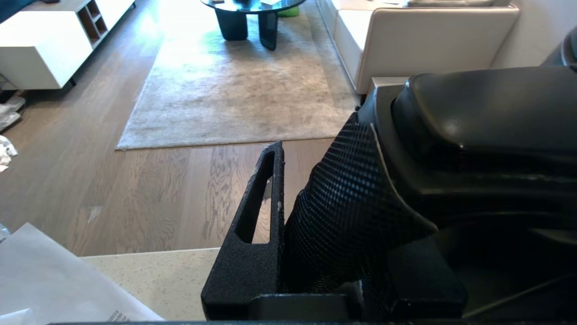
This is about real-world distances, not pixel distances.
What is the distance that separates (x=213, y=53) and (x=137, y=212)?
5.686 ft

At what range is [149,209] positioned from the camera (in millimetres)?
1514

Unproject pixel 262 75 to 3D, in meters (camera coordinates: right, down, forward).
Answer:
(-0.218, -0.749, 2.422)

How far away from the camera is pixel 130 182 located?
1.637 m

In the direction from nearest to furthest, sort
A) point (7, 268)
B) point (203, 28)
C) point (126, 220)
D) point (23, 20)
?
point (7, 268), point (126, 220), point (23, 20), point (203, 28)

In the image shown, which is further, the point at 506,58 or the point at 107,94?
the point at 107,94

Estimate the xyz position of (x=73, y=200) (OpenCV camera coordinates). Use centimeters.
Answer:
(-115.6, 19.1, 154.3)

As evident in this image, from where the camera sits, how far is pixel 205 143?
186.5 centimetres

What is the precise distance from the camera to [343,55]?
7.272ft

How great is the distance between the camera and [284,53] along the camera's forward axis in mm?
2679

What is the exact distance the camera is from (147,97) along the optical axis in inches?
86.33

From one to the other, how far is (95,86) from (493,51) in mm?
2842

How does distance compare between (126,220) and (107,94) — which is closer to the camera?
(126,220)

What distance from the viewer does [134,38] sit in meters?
2.876

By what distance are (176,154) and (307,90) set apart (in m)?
1.082

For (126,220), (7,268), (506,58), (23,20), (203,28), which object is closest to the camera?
(7,268)

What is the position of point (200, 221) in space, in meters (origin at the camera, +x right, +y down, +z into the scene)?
(-0.446, 0.286, 1.465)

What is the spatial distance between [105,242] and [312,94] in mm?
1629

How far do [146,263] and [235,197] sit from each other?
3.767ft

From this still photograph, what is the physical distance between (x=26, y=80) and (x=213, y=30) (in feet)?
5.496

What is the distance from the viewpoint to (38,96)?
7.162 ft

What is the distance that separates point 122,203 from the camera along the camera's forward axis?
1.533m

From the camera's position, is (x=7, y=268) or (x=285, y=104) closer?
(x=7, y=268)
